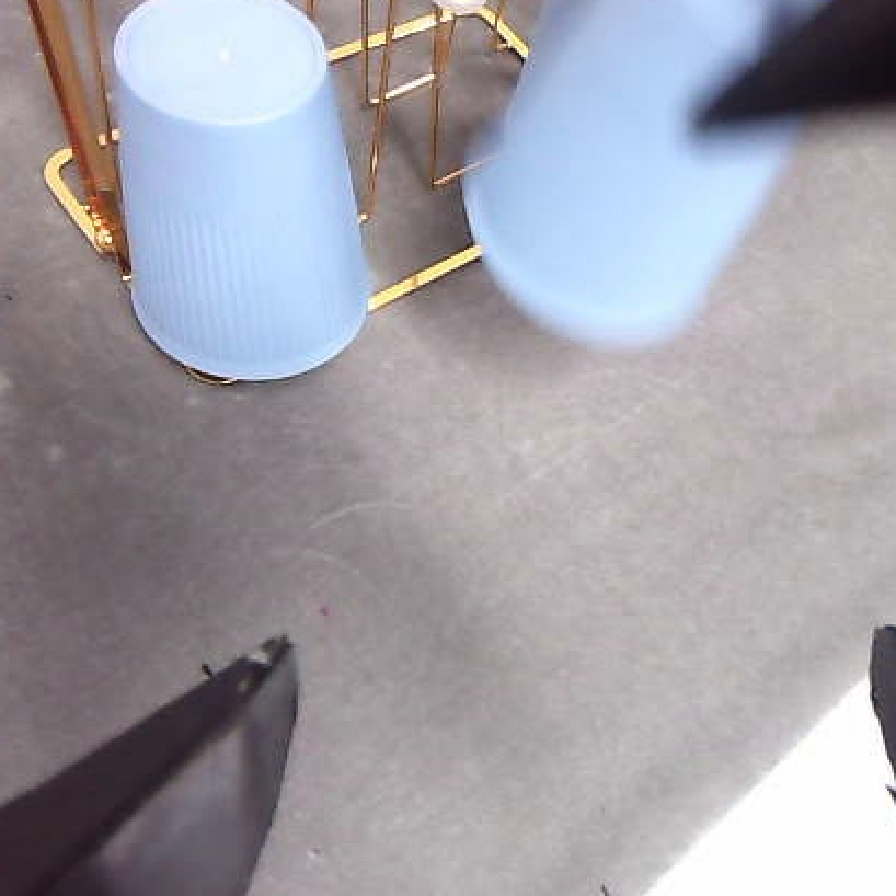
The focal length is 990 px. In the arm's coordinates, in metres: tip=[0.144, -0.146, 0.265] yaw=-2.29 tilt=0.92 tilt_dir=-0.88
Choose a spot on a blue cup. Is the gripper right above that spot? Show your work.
Blue cup: pixel (250, 279)
Going straight down, the gripper lands at: (439, 891)
Gap right in the image ≈ -0.077 m
Gap up in the image ≈ 0.160 m
Image right, in the arm's axes = (cos(yaw), sin(yaw)) = (cos(-2.29), sin(-2.29)) = (-0.659, -0.752)
Image up, in the arm's axes = (-sin(yaw), cos(yaw)) = (0.752, -0.659)
Move = gap right * image right + gap up * image up = -0.077 * (-0.659, -0.752) + 0.160 * (0.752, -0.659) = (0.171, -0.048) m
New position = tip + move = (0.144, -0.146) + (0.171, -0.048) = (0.315, -0.194) m
Distance to move = sqrt(0.171^2 + (-0.048)^2) = 0.178 m
Lined up (within 0.02 m)? 0.178 >= 0.02, so no
